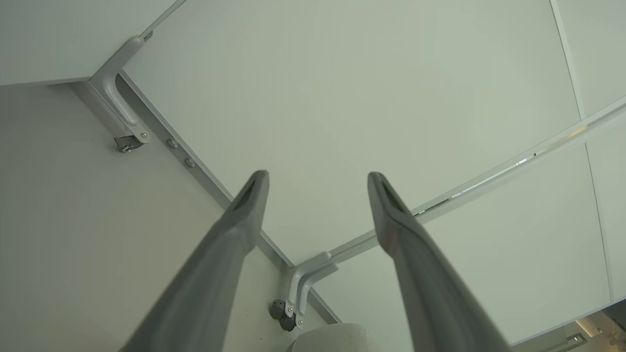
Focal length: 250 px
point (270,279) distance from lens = 96.0 cm
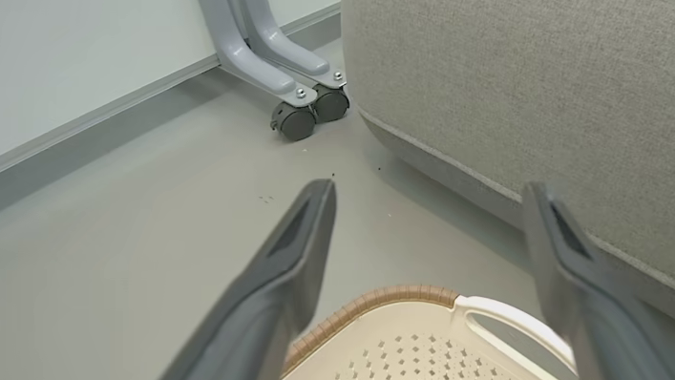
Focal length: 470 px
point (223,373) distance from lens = 6.6 cm
